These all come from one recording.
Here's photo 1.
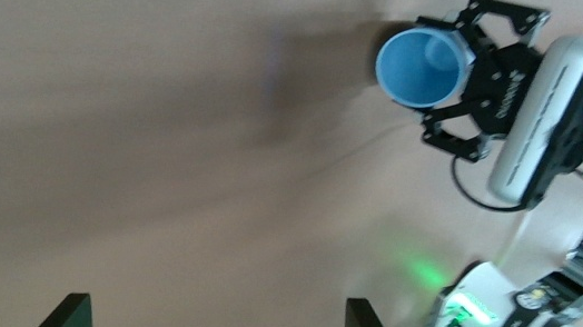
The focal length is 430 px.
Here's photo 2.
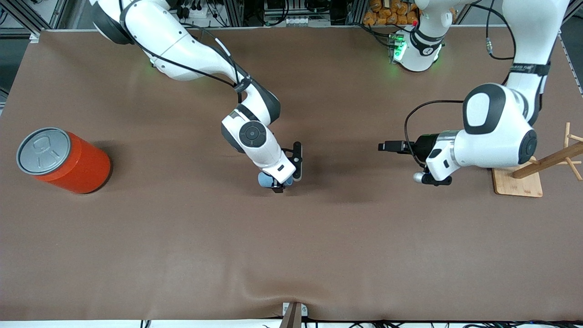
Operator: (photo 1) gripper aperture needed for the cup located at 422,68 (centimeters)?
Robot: ~8.8 cm.
